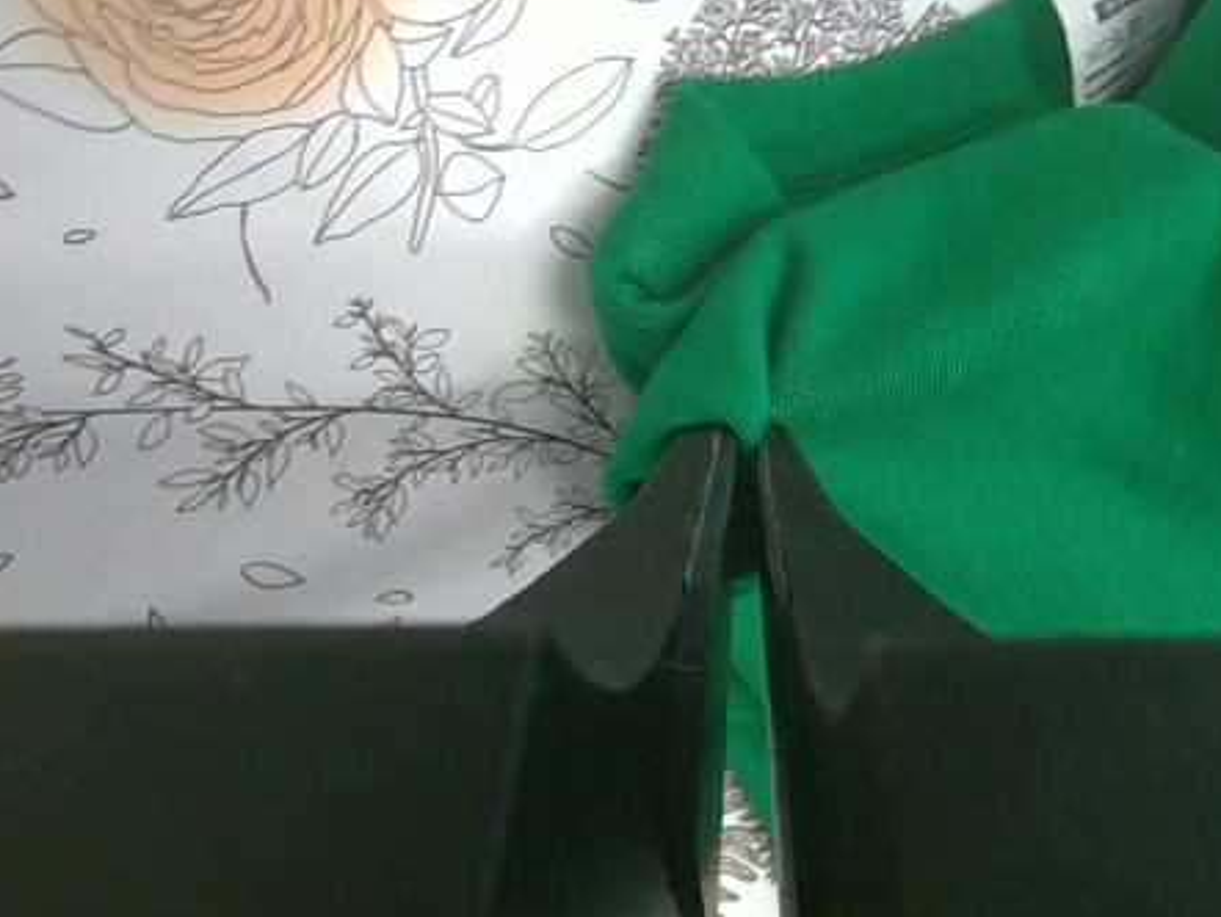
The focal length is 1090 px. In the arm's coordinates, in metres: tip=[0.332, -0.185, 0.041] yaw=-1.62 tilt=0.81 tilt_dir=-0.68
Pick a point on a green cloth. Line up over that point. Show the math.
Green cloth: at (719, 294)
Spot straight below the gripper: (739, 447)
Gap right in the image: about 0.002 m
Gap up in the image: about 0.019 m
Image right, in the arm's axes = (cos(yaw), sin(yaw)) = (cos(-1.62), sin(-1.62)) = (-0.049, -0.999)
Image up, in the arm's axes = (-sin(yaw), cos(yaw)) = (0.999, -0.049)
Move = gap right * image right + gap up * image up = 0.002 * (-0.049, -0.999) + 0.019 * (0.999, -0.049) = (0.019, -0.003) m
Target = tip + move = (0.332, -0.185) + (0.019, -0.003) = (0.351, -0.188) m
Length of the move = sqrt(0.019^2 + (-0.003)^2) = 0.019 m
Lined up already (within 0.02 m)? 0.019 < 0.02, so yes
